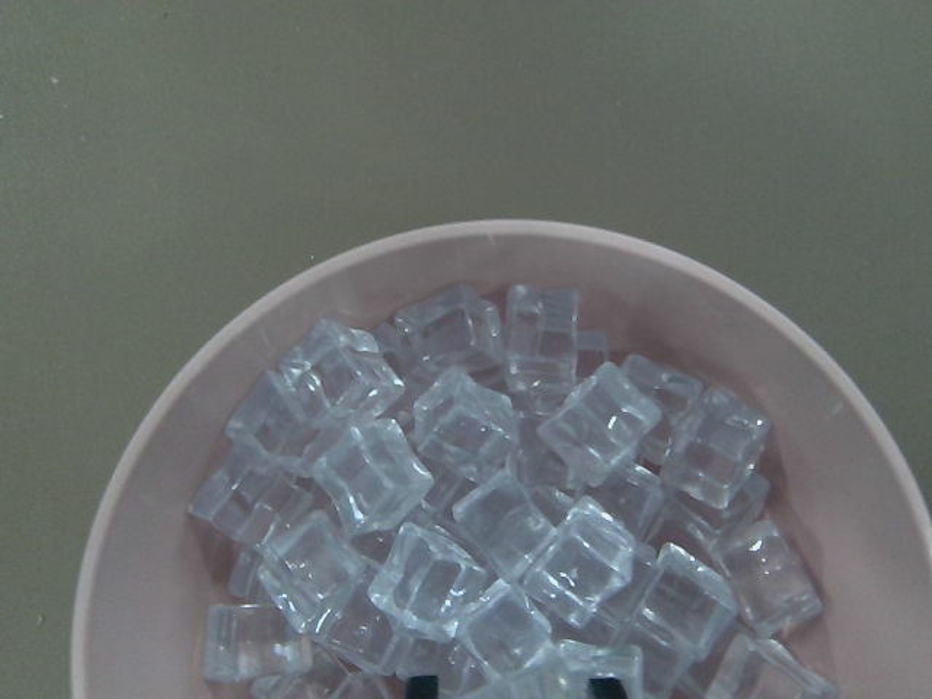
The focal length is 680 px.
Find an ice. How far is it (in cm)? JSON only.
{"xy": [251, 641], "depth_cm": 18.7}
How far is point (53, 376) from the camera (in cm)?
25.5
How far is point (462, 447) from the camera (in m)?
0.189
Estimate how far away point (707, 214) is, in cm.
25.2
